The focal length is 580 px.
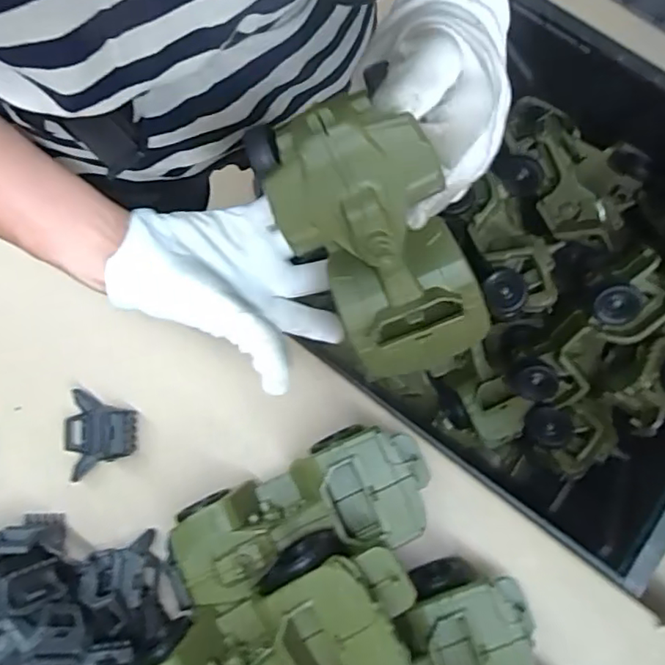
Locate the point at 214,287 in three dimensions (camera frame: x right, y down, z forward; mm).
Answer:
(-69, -28, 331)

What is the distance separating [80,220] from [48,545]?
254mm

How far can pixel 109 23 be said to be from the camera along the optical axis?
0.751 ft

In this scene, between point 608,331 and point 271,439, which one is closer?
point 271,439

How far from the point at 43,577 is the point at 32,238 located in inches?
9.92

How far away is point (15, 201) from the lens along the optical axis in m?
0.310

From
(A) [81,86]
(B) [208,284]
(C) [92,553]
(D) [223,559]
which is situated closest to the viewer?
(A) [81,86]

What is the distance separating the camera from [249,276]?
36.9cm

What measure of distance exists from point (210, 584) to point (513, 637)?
0.666ft

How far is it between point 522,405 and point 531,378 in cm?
3.3

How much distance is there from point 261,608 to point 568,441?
392 millimetres

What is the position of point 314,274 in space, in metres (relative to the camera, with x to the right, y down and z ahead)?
(-0.014, -0.044, 0.408)

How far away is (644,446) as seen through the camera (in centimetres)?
62.9

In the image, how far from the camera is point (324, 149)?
0.245 m

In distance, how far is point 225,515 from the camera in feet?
1.380

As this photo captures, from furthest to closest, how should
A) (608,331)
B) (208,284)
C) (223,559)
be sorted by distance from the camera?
(608,331), (223,559), (208,284)

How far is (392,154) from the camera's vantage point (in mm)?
252

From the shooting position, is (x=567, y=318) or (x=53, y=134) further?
(x=567, y=318)

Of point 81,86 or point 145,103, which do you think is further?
point 145,103

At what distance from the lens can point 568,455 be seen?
64.2 centimetres

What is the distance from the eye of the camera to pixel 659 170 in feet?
2.077

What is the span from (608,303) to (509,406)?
0.493ft

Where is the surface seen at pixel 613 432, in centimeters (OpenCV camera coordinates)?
(29.7, 9.9, 66.4)
